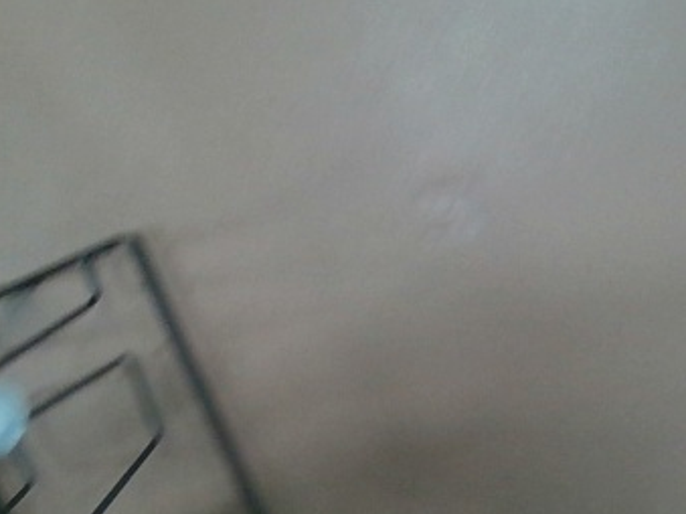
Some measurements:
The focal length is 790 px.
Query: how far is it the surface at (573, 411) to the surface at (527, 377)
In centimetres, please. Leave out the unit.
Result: 2.6
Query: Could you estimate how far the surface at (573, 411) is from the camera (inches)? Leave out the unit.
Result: 13.7
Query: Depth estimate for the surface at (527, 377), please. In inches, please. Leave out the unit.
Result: 13.7
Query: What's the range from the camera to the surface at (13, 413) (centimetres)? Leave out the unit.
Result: 23.0
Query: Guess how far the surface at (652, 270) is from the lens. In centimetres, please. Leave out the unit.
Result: 33.6
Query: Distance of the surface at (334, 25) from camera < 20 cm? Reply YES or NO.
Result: NO
